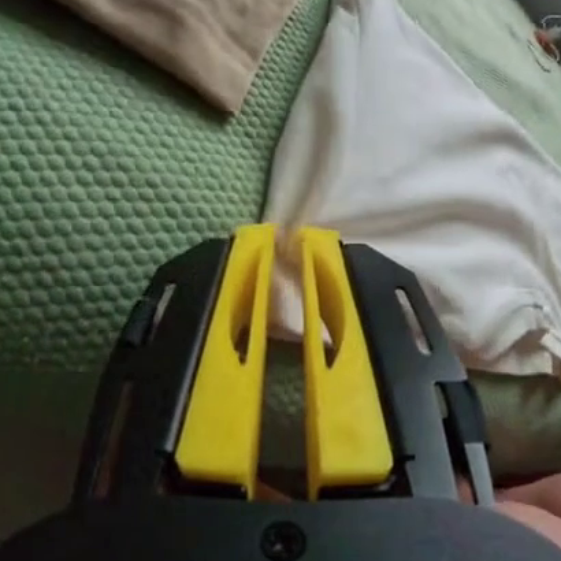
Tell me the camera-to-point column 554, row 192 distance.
20.6 in

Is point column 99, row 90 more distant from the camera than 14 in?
no

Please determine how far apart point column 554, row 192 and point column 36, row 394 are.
27.6 in

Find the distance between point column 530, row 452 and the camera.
15.2 in

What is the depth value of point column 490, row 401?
12.5 in

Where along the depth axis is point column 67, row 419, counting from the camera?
6.8 in

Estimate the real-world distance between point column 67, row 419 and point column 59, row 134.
5.6 in

